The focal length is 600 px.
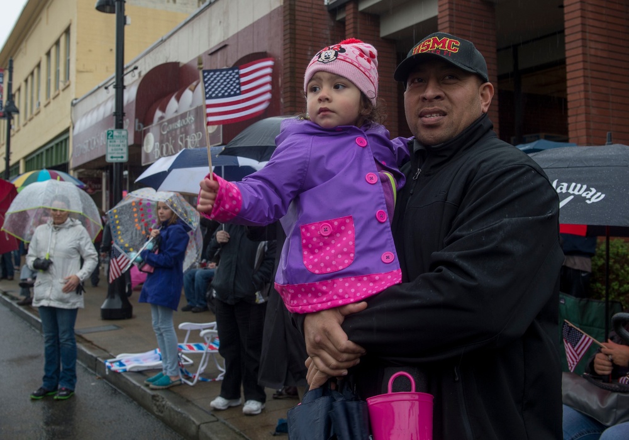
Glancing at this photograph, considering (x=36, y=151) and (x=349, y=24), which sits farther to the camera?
(x=36, y=151)

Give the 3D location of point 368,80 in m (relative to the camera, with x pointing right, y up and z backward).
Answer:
(0.20, 0.51, -2.21)

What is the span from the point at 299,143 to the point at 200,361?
5.64 meters

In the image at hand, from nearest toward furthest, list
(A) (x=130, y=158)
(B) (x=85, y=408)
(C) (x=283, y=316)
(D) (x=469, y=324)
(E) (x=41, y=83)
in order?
(D) (x=469, y=324), (C) (x=283, y=316), (B) (x=85, y=408), (A) (x=130, y=158), (E) (x=41, y=83)

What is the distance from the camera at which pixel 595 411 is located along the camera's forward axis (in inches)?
134

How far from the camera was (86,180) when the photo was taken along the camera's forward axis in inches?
922

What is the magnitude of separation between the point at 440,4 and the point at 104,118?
1267 cm

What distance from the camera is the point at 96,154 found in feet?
61.9

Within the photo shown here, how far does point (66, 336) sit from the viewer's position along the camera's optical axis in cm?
648

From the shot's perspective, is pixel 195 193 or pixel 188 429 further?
pixel 195 193

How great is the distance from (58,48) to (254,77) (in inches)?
940

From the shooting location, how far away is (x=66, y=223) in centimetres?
676

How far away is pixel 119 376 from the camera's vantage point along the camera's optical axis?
6.97 m

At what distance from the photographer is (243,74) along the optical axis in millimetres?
6207

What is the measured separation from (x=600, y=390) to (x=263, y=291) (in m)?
3.13

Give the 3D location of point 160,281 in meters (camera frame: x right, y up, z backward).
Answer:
(-1.65, -0.65, -6.44)

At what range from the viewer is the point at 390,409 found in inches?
64.9

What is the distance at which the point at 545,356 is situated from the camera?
1720mm

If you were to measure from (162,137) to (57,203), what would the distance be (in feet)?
25.6

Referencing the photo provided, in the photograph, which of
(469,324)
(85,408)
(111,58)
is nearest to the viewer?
(469,324)

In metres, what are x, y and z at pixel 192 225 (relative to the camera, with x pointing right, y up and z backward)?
(-1.38, -0.06, -6.84)

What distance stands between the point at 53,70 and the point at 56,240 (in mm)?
23866

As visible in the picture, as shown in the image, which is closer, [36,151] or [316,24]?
[316,24]
